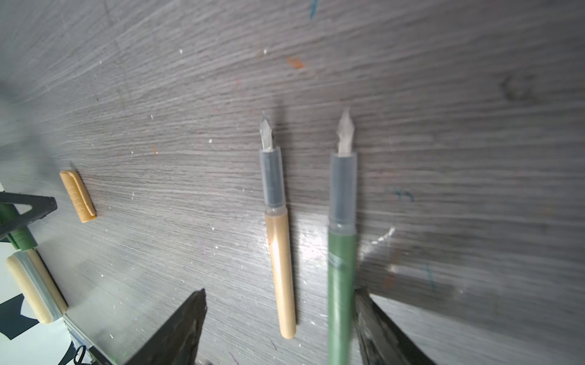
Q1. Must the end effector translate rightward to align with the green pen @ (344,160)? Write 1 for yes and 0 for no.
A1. 1

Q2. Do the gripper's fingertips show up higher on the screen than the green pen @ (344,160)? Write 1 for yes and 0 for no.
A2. 0

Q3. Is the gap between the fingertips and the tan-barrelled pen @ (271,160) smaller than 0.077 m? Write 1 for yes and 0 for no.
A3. 1

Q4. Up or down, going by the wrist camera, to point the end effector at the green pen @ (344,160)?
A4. up

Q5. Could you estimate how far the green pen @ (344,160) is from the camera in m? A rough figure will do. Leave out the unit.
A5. 0.08

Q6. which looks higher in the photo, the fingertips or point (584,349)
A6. the fingertips

